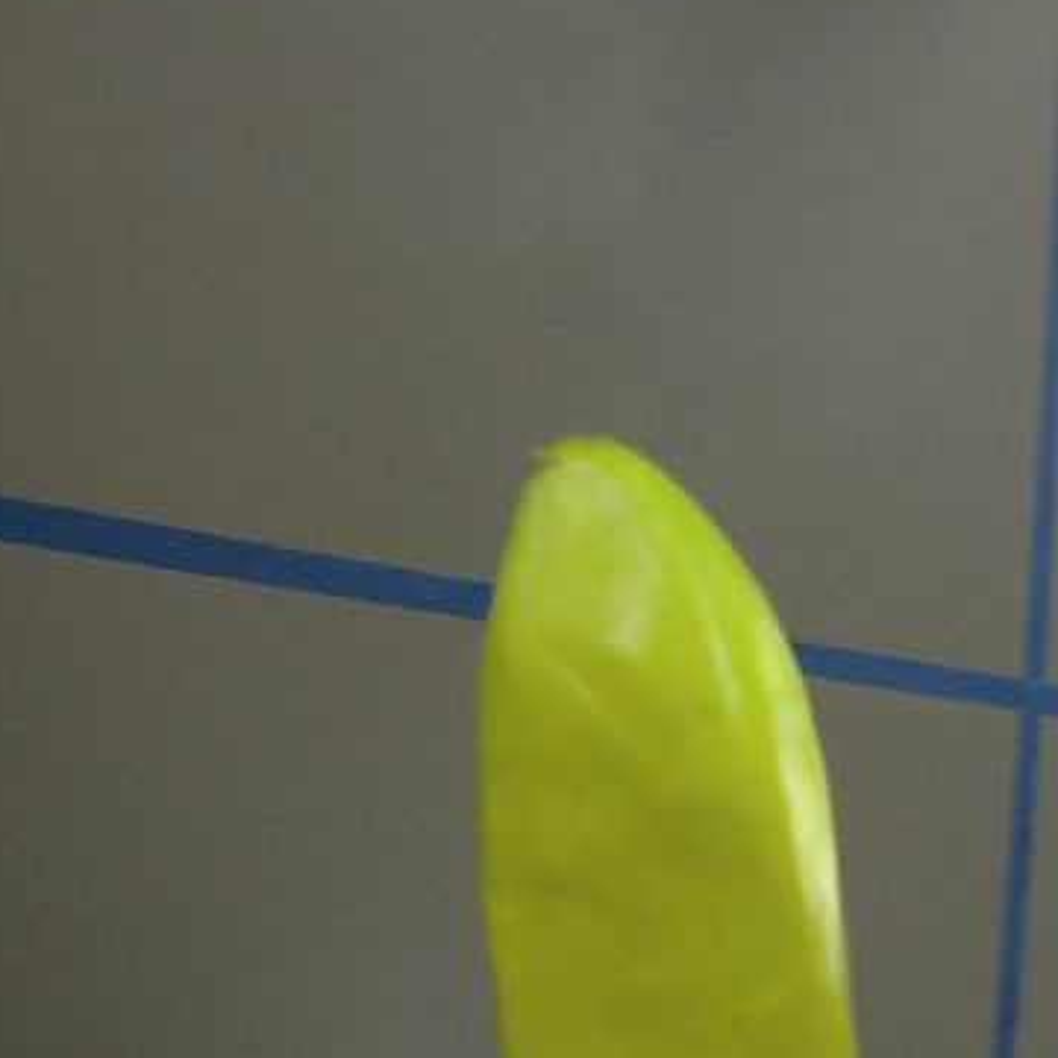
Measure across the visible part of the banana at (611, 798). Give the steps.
Actual size ≈ 3.9 cm
Endpoints: (483, 812), (825, 775)
Size in the image = √((825 − 483)² + (812 − 775)²) = 344 px
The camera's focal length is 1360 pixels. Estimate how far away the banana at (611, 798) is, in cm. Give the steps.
Depth = focal length × actual size / size in the image = 1360 × 3.9 / 344 = 15.4 cm
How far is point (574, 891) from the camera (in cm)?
14.7
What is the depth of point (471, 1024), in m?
0.35
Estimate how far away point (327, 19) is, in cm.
35.2
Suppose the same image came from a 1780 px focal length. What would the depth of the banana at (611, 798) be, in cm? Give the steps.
Depth = focal length × actual size / size in the image = 1780 × 3.9 / 344 = 20.2 cm
